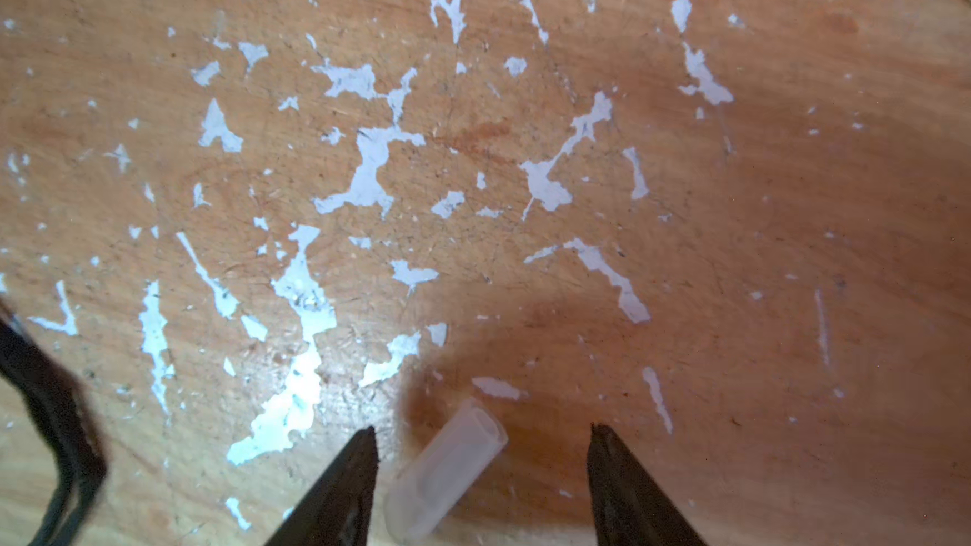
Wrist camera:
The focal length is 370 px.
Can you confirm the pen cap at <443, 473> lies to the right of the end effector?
no
